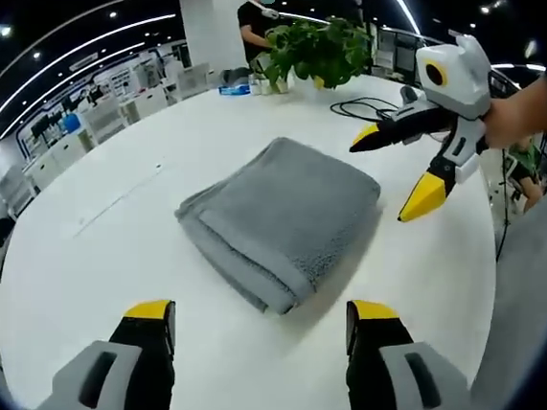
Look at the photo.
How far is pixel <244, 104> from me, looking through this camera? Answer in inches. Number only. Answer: 24.3
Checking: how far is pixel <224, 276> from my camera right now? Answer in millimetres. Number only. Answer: 186
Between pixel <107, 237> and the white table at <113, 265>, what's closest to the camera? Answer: white table at <113, 265>
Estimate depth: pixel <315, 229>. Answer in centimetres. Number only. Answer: 17.3
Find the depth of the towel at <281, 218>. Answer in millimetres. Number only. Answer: 185
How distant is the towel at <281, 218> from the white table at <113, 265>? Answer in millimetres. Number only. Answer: 225
